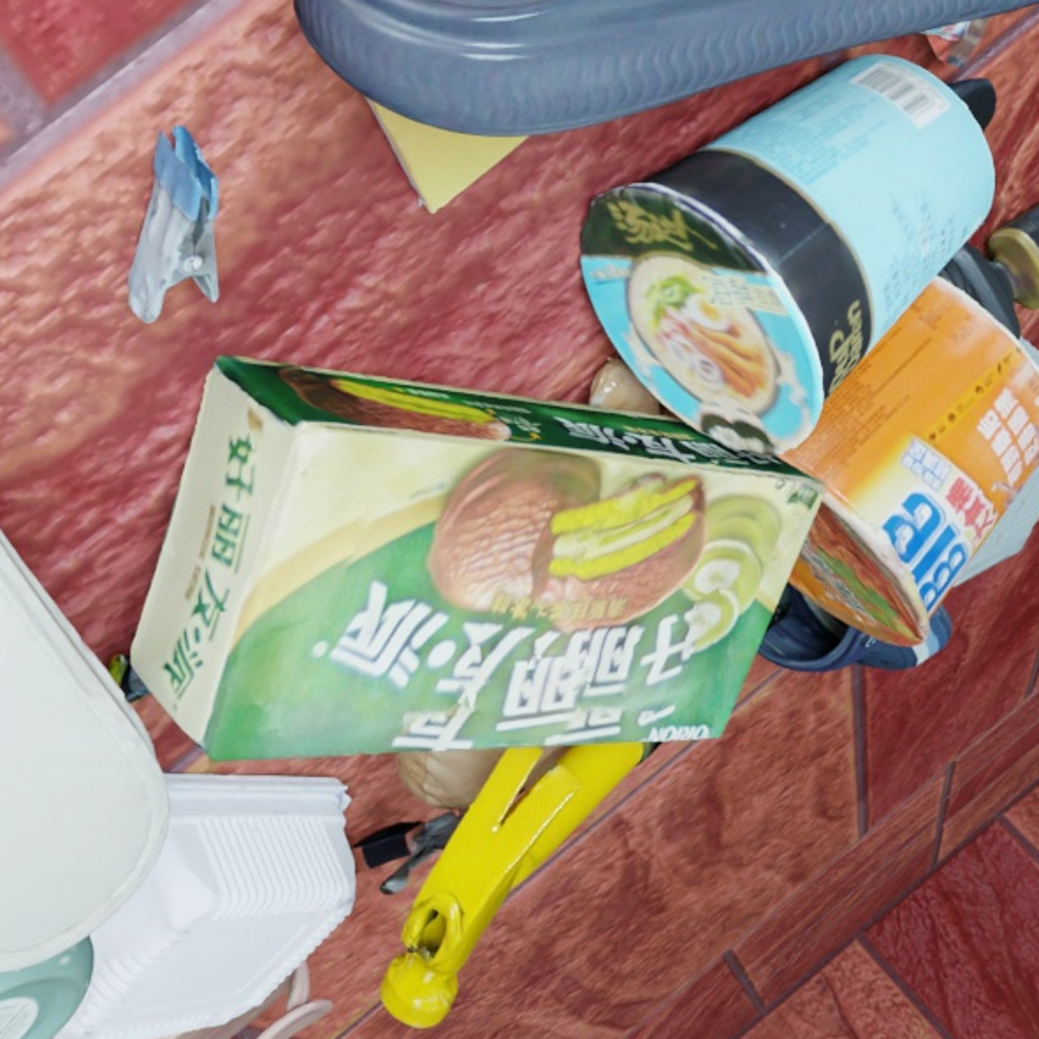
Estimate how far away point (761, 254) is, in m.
0.518
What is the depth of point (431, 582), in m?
0.534
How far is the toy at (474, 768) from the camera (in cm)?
69.6
